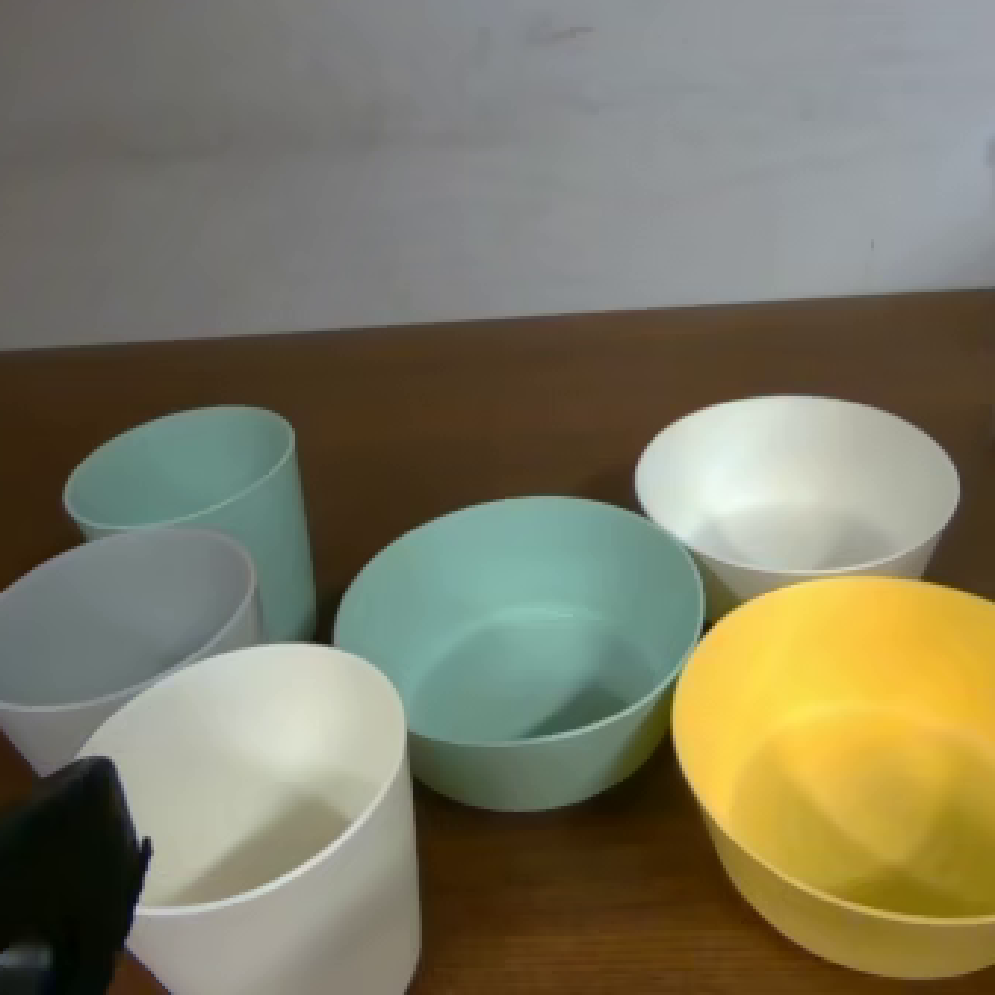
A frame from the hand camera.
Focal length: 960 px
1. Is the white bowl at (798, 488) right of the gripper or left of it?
Right.
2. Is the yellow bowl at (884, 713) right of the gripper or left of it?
Right.
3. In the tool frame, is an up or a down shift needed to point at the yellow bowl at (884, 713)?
Down.
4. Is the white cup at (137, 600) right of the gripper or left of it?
Left.
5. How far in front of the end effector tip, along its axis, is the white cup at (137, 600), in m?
0.178 m.
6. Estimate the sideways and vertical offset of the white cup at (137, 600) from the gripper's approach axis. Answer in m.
Left by 0.145 m, then down by 0.097 m.
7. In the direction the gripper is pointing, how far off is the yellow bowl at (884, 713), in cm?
17.6 cm.
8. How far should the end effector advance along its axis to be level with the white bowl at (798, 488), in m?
0.299 m.
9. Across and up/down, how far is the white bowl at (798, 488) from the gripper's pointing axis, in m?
Right by 0.085 m, then down by 0.120 m.
